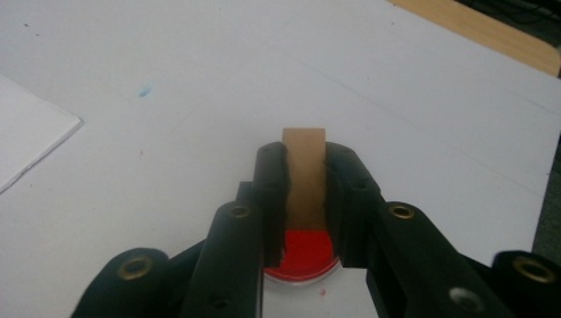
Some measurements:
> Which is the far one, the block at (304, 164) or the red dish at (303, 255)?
The red dish.
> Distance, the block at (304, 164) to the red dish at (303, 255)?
3.9in.
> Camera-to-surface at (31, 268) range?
7.0in.
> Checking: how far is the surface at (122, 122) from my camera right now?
9.1in.
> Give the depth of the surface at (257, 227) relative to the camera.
2.7in.
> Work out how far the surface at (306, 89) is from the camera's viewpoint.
10.4in.
